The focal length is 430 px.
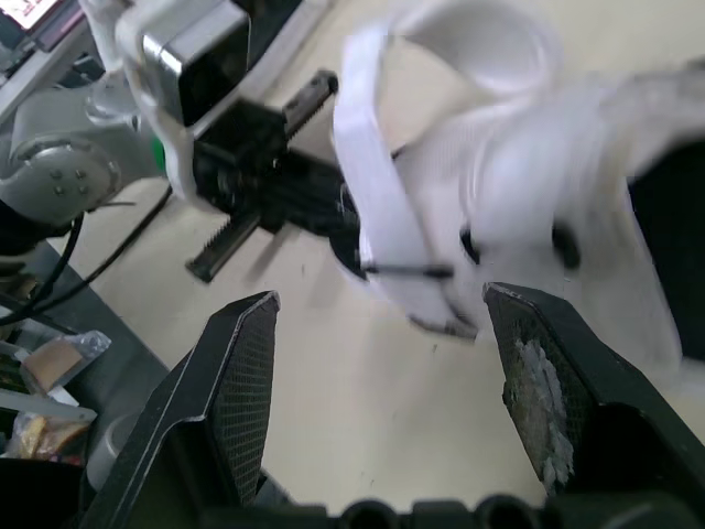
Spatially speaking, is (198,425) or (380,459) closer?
(198,425)

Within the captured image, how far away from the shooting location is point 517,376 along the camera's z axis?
0.278 ft

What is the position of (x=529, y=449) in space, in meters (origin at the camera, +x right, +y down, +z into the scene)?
(0.033, 0.034, 0.080)

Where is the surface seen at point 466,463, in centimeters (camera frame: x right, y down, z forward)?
(3.9, 6.8, 14.9)

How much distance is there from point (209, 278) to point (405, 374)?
10.0cm

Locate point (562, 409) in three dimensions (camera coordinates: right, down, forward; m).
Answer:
(0.033, 0.023, 0.068)

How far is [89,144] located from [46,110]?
31mm

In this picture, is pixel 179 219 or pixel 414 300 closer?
pixel 414 300

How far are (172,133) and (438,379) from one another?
0.497ft

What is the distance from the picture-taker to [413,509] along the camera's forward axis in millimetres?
58

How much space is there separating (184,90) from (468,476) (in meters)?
0.173

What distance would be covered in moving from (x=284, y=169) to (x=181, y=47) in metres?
0.065

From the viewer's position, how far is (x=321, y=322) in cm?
21.0

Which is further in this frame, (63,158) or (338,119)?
(63,158)

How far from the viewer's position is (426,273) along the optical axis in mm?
132

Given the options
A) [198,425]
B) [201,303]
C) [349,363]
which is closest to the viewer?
[198,425]

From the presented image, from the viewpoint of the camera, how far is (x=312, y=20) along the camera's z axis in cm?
35.0

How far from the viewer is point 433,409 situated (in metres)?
0.164

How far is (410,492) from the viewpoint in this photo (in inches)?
6.08

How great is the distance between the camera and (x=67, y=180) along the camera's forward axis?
0.232 m

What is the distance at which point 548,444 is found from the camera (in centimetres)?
7.3

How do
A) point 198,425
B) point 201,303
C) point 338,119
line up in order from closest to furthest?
point 198,425 < point 338,119 < point 201,303

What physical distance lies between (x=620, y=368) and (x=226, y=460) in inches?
2.41
